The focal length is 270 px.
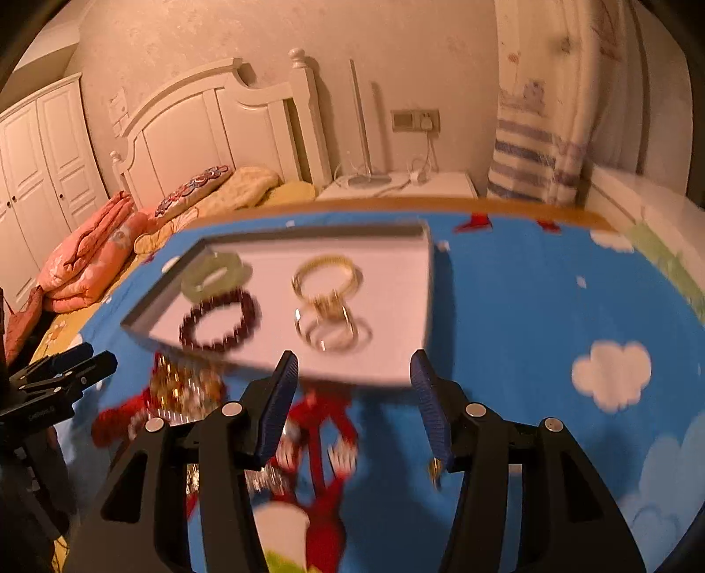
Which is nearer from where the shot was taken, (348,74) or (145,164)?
(348,74)

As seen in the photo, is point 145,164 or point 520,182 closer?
point 520,182

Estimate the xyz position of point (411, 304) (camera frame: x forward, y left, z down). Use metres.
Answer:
(0.213, -0.045, 0.010)

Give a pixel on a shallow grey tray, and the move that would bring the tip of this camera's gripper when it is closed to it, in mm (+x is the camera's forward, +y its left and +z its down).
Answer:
[388,370], offset (42, -21, 15)

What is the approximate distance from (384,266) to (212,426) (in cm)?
21.1

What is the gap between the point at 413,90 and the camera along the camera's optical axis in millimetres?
748

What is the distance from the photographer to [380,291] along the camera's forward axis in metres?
0.229

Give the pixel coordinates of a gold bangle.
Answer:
(326,271)

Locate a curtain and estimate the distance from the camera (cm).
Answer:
[551, 132], 44.5 cm

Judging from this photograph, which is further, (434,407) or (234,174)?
(234,174)

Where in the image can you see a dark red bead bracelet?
(218, 320)

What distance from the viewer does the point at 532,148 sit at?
499mm

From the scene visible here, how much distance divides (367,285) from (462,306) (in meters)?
0.084

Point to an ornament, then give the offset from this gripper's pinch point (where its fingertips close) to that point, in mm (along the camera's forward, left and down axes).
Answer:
[328,329], offset (77, 21, -8)

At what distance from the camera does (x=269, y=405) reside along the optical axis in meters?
0.079

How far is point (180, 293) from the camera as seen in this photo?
281 mm

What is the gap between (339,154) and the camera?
983 millimetres

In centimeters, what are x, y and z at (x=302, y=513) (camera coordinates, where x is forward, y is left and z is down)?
(10.8, 2.8, 11.9)

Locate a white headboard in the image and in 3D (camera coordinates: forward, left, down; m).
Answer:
[212, 132], at (0.967, 0.656, -0.728)

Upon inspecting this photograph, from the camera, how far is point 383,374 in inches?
6.69

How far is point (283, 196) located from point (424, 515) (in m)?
0.998

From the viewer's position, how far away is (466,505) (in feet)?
0.137

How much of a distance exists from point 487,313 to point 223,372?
206mm
